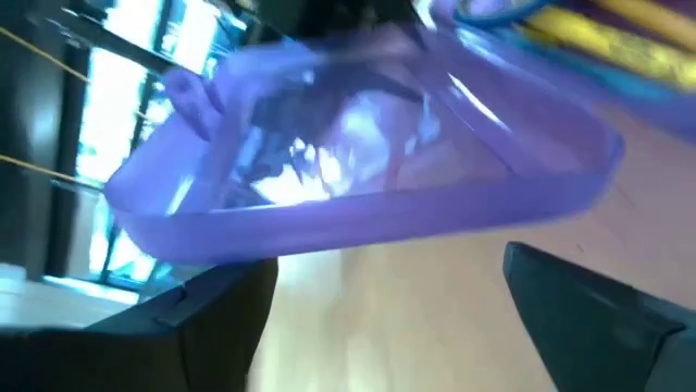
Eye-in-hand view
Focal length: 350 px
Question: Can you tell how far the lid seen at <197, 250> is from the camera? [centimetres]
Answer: 8.8 cm, roughly.

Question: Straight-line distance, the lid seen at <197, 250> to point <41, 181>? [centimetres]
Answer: Around 405.7 cm.

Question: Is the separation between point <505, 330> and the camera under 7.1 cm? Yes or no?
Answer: no

